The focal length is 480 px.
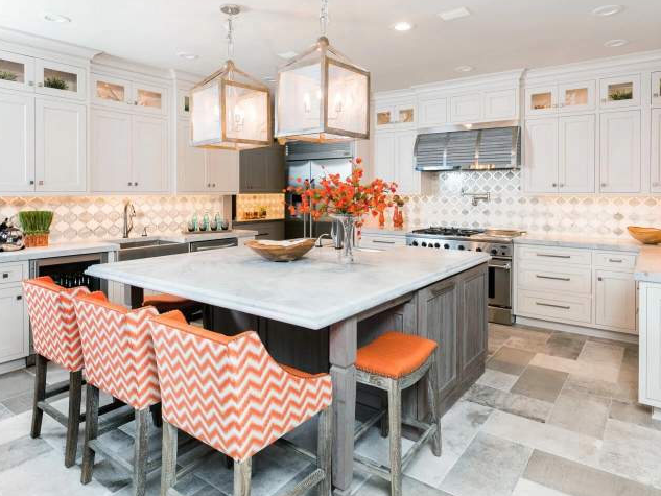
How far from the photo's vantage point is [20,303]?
3872 mm

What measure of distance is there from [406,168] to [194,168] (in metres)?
2.59

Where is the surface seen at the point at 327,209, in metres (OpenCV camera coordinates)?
(-0.02, -0.24, 2.91)

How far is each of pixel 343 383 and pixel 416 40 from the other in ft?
10.6

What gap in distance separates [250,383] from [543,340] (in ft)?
12.0

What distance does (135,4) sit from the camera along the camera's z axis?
3.46 meters

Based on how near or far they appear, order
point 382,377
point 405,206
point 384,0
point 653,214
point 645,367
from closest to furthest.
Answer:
point 382,377 → point 645,367 → point 384,0 → point 653,214 → point 405,206

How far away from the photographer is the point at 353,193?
9.29ft

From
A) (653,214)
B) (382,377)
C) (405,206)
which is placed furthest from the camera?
(405,206)

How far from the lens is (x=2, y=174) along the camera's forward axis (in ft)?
13.5

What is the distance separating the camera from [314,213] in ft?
9.31

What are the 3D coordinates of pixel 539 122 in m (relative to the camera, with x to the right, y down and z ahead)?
(2.26, -1.35, 5.04)

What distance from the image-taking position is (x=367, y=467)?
7.02 feet

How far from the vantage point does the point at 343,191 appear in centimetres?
281

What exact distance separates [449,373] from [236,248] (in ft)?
6.07

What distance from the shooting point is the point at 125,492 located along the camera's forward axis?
7.36ft

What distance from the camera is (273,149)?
7.03 m

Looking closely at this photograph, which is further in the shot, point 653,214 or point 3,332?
point 653,214

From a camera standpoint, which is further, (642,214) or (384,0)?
(642,214)

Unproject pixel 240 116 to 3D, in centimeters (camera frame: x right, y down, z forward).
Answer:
(-58, -85, 313)

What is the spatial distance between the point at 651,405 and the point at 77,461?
10.7ft

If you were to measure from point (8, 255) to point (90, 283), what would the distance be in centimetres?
76

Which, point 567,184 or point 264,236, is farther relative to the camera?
point 264,236
